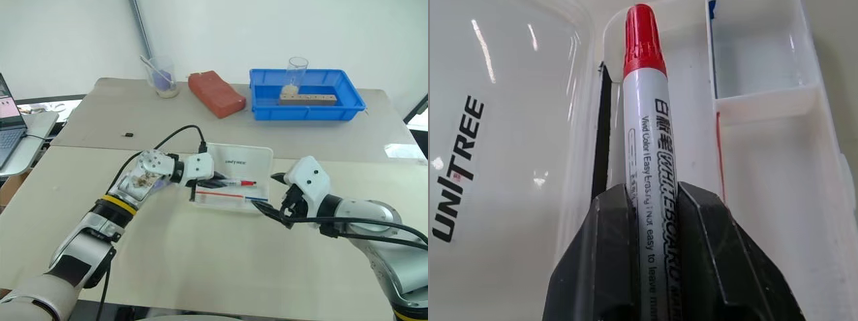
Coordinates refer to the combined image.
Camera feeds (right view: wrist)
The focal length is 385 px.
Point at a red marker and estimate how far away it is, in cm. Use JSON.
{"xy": [645, 71], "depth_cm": 10.5}
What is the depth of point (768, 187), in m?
0.138
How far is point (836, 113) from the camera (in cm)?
14.4
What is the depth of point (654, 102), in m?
0.101
